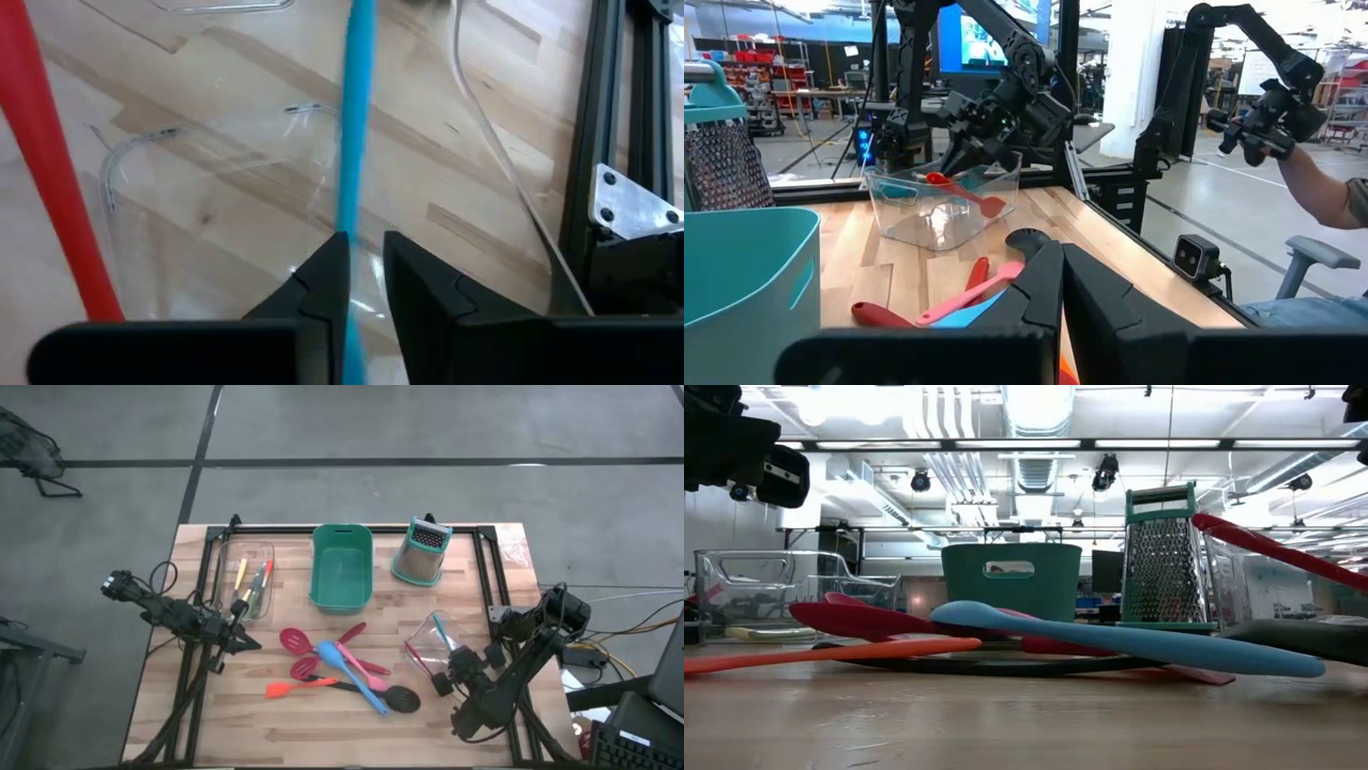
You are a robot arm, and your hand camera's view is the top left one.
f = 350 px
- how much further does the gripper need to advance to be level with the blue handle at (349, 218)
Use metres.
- 0.087 m
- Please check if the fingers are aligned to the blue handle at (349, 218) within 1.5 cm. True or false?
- false
